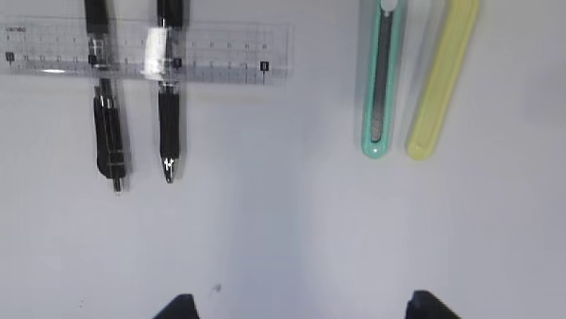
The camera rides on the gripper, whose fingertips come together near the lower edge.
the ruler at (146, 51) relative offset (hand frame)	left: 8.6 cm, up: 4.4 cm, forward: 19.0 cm
